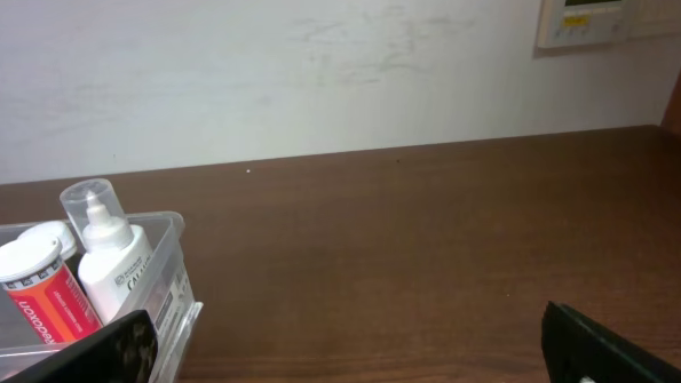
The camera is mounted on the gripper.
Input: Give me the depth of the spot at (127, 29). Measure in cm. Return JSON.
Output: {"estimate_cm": 52.1}
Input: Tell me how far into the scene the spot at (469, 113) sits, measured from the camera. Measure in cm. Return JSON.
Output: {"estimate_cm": 60.9}
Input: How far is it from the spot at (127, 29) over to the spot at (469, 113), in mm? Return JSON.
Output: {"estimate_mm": 532}
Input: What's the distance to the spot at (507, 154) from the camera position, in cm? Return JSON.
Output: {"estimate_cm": 57.1}
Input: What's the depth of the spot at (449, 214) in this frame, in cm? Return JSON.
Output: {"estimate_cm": 44.1}
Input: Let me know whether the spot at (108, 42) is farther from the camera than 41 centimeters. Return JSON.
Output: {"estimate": true}
